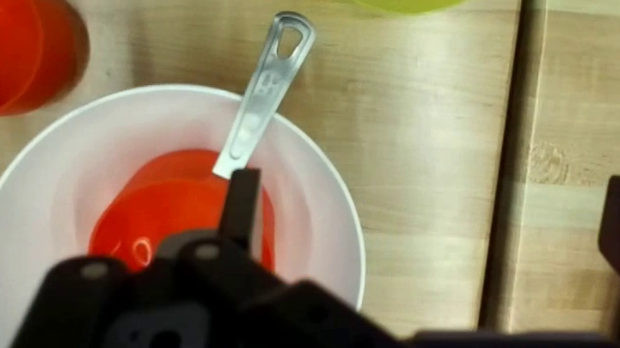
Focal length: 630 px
further back: the orange pot @ <149, 216> or point <221, 73> ... point <221, 73>
depth to the white bowl @ <37, 206> ... 30.3 cm
depth reading for point <138, 192> ... 29.0 cm
point <498, 244> minus point <286, 179> depth ... 7.5 cm
more distant of point <457, 142> / point <307, 210> ... point <457, 142>
point <0, 118> distance from viewpoint ... 34.3 cm
3D dist the white bowl @ <37, 206> to point <0, 118> ... 7.2 cm
